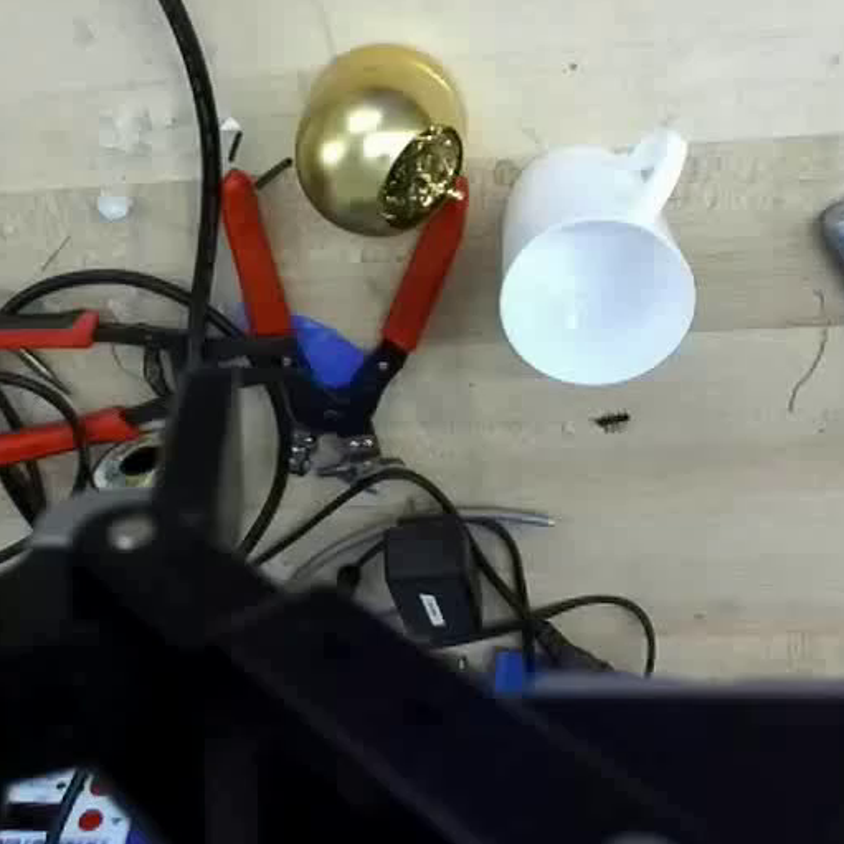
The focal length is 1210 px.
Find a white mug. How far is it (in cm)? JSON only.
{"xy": [597, 286], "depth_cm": 45.8}
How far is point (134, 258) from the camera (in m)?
0.558
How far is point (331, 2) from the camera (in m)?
0.497
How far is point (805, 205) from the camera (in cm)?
52.0
